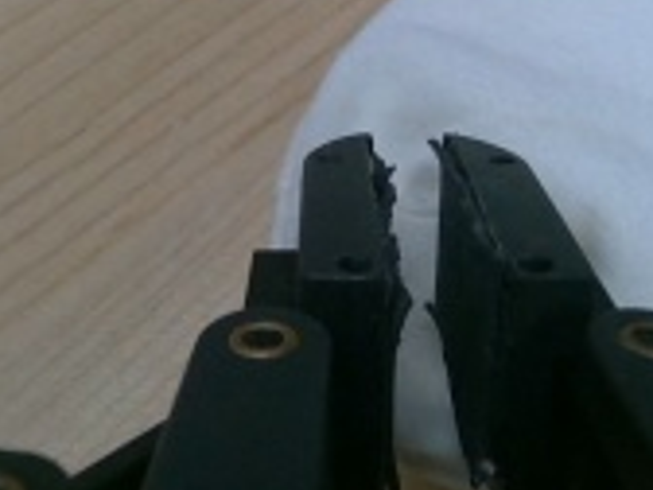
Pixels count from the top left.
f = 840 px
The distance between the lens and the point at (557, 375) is 7.5cm.
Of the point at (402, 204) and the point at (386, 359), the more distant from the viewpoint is the point at (402, 204).
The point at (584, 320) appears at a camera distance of 7.3cm.
